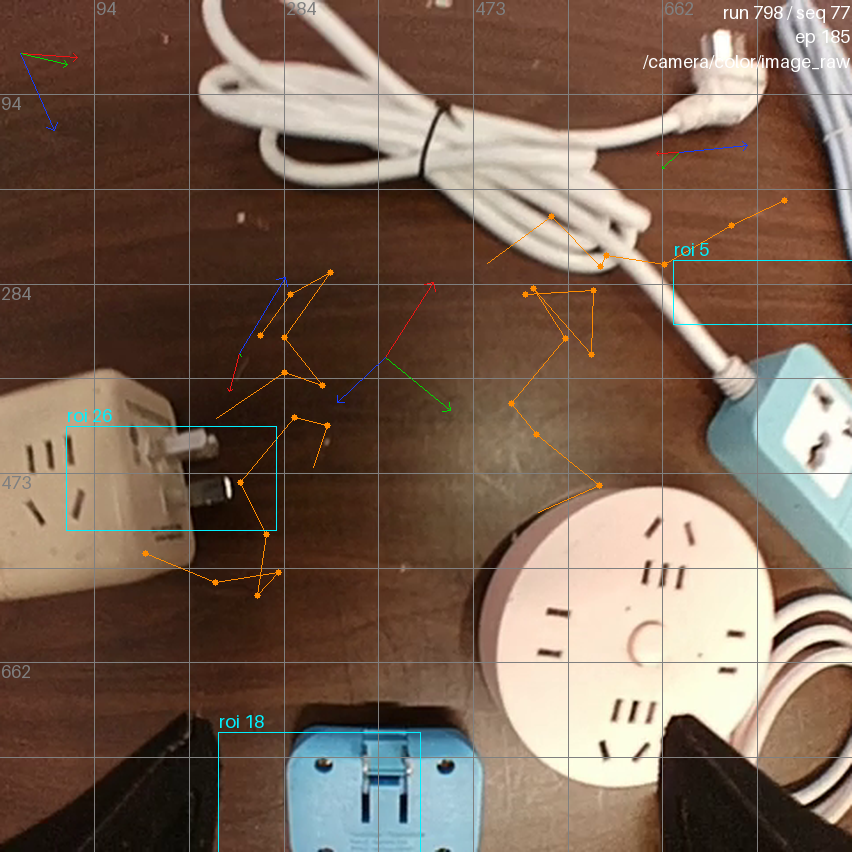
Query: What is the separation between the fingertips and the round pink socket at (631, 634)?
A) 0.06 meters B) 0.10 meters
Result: B)
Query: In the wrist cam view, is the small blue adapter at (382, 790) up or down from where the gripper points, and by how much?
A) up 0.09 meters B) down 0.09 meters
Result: B)
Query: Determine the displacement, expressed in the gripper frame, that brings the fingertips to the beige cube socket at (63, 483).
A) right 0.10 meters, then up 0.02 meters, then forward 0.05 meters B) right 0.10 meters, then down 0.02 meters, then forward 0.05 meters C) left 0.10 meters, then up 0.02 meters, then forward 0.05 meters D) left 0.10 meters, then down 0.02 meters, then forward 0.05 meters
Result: C)
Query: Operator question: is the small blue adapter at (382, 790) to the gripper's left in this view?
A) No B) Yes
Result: B)
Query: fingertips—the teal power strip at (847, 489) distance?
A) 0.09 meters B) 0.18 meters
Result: B)
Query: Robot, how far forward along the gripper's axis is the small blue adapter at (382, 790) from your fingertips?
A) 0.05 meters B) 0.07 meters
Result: A)
